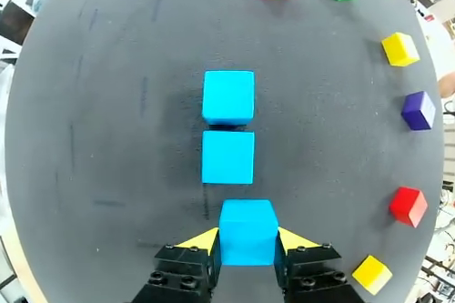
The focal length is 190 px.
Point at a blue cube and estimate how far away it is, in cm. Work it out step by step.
Pixel: (247, 232)
Edges: (219, 232), (278, 232)
Size in the image = 278 − 219 = 59 px
Physical size ≈ 3.1 cm
Depth = focal length × physical size / size in the image = 190 × 3.1 / 59 = 10.0 cm
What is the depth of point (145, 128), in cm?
13.1
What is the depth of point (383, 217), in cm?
15.8
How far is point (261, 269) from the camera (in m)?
0.146
